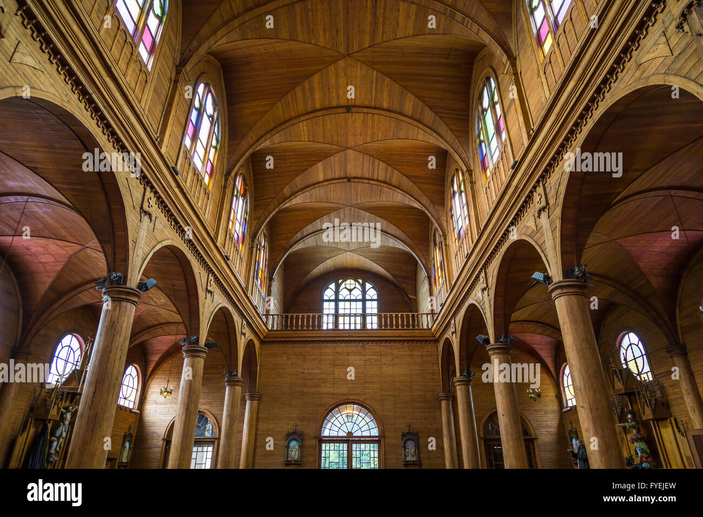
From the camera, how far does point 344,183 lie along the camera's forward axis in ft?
62.6

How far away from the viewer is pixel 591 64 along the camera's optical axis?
640cm

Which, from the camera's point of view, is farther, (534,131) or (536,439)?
(536,439)

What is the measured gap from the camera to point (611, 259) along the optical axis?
486 inches

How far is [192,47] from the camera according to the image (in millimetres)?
10336

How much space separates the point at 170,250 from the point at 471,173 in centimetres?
891

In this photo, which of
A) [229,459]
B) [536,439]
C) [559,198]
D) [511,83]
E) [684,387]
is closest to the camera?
[559,198]

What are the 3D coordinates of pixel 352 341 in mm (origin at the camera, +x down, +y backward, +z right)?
(3636, -19078, 59)

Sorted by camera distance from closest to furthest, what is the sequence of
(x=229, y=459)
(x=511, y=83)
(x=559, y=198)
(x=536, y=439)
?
(x=559, y=198)
(x=511, y=83)
(x=229, y=459)
(x=536, y=439)

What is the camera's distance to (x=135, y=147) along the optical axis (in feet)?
25.9

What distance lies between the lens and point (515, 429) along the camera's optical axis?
990 cm

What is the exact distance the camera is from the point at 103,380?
6824 mm

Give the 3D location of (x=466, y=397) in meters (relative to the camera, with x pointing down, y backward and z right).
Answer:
(4.77, -14.91, 3.93)

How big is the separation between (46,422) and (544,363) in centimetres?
1940

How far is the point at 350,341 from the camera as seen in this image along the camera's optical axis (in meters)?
19.1

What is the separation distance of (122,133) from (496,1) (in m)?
8.78

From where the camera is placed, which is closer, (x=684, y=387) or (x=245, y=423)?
(x=684, y=387)

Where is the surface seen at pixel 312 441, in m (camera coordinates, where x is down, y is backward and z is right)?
(7.39, -17.59, -1.56)

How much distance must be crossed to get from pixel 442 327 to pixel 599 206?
1048 cm

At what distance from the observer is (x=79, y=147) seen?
22.7 feet

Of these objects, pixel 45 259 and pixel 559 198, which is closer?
pixel 559 198

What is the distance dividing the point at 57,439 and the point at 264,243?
10570 millimetres

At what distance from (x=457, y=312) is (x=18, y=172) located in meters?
12.6
